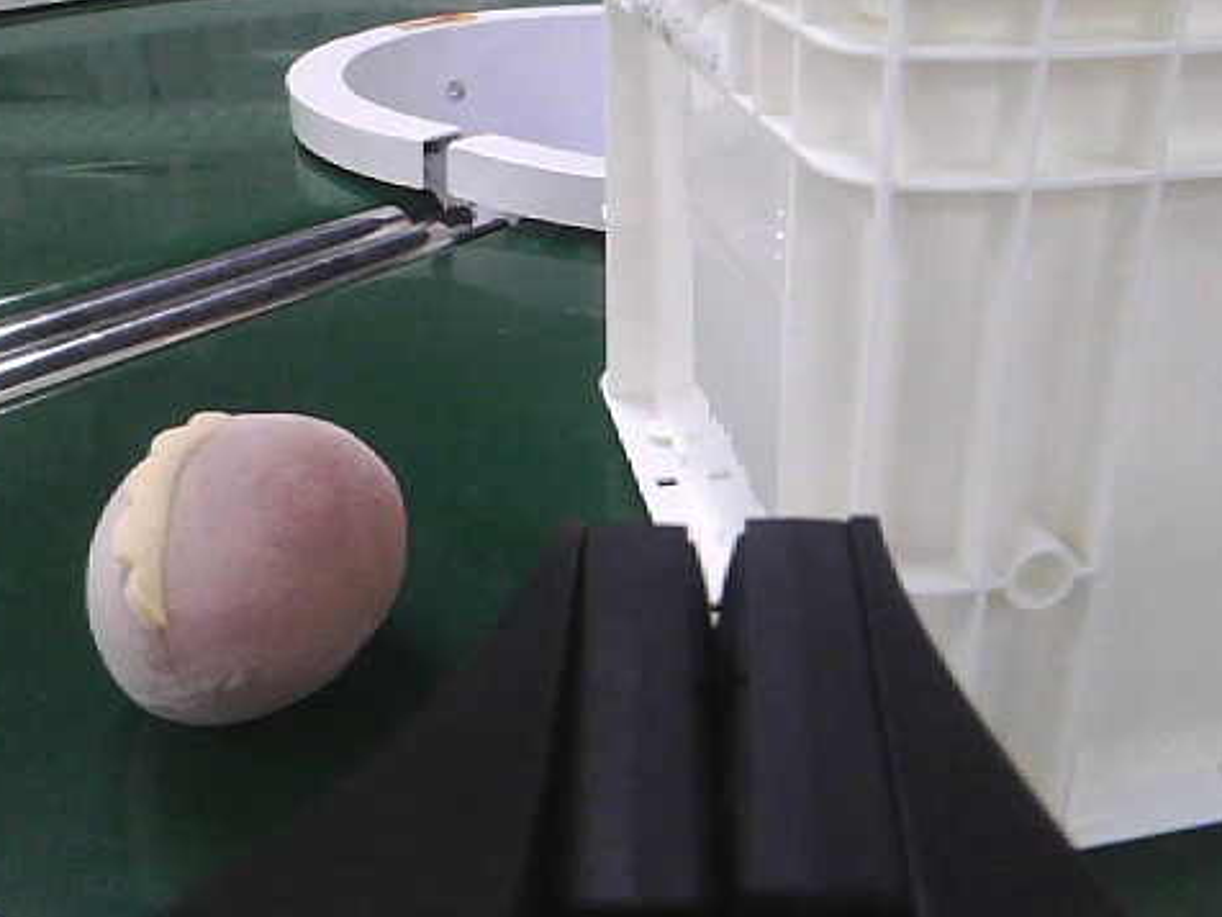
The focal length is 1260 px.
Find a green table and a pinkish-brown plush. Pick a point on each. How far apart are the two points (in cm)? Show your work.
Green table: pixel (435, 396), depth ≈ 53.2 cm
Pinkish-brown plush: pixel (247, 566), depth ≈ 31.6 cm
Offset in the image plane ≈ 2.3 cm
Depth offset = 53.2 - 31.6 = 21.6 cm
Total distance = √(offset in the image plane² + depth offset²) = √(2.3² + 21.6²) = 21.7 cm
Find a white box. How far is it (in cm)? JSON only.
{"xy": [1130, 368], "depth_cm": 25.7}
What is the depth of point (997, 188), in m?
0.24
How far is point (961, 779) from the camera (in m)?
0.08
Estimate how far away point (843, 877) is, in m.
0.07
